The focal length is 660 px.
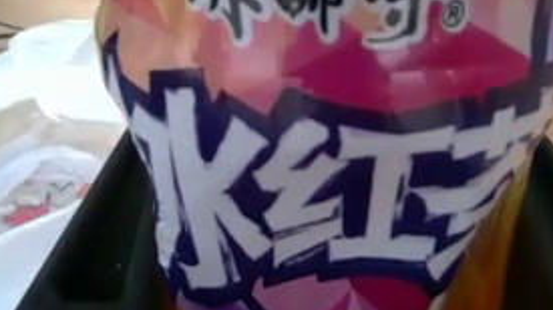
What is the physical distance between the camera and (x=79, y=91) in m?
0.447

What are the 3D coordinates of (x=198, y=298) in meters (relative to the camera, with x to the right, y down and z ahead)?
(-0.009, 0.017, 0.080)

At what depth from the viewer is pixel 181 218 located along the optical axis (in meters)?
0.075

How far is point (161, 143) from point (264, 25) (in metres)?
0.019

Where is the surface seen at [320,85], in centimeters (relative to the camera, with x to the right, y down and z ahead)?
(0.4, -0.7, 6.3)

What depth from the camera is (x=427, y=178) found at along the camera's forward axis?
6.9 centimetres

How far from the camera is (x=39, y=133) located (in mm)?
540

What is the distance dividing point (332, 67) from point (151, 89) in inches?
0.77

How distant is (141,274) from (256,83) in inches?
1.30

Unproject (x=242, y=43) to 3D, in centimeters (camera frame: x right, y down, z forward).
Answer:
(-0.3, -1.1, 6.2)

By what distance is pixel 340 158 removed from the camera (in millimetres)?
67

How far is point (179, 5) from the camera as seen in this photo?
0.207 feet

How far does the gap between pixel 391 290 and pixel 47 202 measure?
1.555 feet

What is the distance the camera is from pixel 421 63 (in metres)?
0.063

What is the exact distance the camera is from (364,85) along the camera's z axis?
63 millimetres

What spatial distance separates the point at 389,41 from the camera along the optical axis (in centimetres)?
6.2

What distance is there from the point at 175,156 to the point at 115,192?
28mm

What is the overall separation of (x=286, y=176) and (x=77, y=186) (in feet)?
1.560
